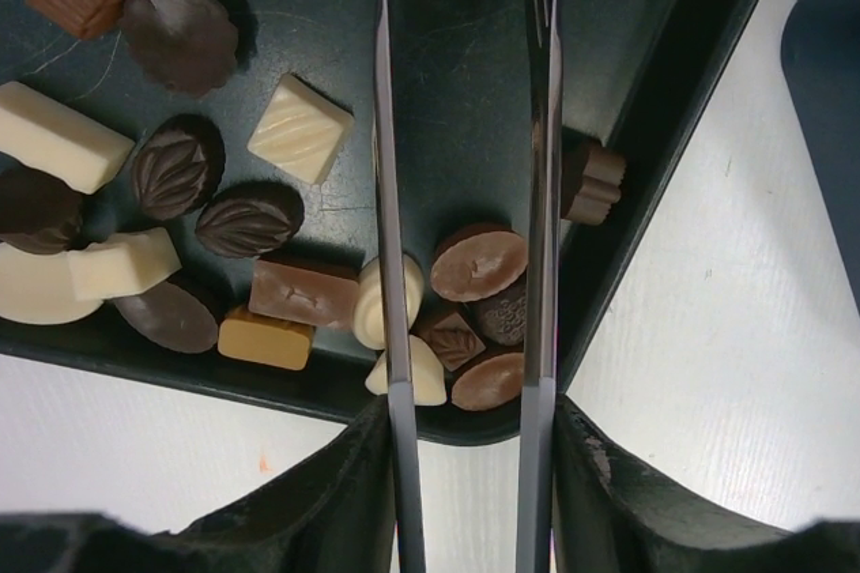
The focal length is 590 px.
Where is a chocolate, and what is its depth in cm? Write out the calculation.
Pixel: (177, 166)
Edge pixels: (133, 187), (223, 145)
Size in pixels = √((223 - 133)² + (187 - 145)²) = 99 px
True size ≈ 3.1 cm
Depth = focal length × true size / size in pixels = 590 × 3.1 / 99 = 18.5 cm
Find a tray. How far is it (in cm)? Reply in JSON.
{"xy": [647, 46], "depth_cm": 19.5}
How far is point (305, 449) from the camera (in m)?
0.262
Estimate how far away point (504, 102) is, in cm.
19.9
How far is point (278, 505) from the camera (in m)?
0.078
